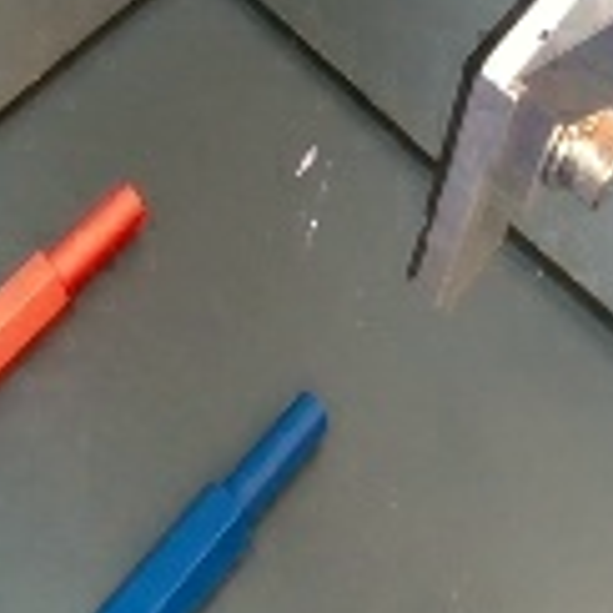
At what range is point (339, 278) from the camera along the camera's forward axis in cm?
34.3

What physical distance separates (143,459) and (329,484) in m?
0.07

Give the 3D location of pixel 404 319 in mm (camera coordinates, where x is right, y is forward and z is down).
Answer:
(40, 337, 4)

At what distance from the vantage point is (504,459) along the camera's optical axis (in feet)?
1.03

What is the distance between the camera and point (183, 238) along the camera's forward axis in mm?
345

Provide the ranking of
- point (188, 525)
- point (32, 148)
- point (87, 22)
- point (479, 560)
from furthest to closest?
point (87, 22) > point (32, 148) > point (479, 560) > point (188, 525)

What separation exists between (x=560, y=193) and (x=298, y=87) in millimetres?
128

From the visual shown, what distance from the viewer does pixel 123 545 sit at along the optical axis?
0.939ft

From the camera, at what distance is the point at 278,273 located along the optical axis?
0.34 metres

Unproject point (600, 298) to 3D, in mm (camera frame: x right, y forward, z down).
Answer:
(121, 341, -3)

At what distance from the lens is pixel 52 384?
0.31 meters

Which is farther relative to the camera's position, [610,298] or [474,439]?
[610,298]

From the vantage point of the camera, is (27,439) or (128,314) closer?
(27,439)

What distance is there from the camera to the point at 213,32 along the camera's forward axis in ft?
1.32

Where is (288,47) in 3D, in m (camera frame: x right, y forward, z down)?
(-0.009, 0.401, -0.100)

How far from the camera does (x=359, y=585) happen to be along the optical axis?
0.29 m

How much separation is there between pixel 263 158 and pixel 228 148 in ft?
0.06

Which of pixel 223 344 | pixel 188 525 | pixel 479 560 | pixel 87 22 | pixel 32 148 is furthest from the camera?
pixel 87 22

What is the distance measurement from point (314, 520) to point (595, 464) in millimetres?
110

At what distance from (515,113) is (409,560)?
0.20 metres

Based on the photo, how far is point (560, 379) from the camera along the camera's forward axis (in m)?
0.33

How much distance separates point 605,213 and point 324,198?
118 mm

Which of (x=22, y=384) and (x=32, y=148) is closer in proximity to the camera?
(x=22, y=384)
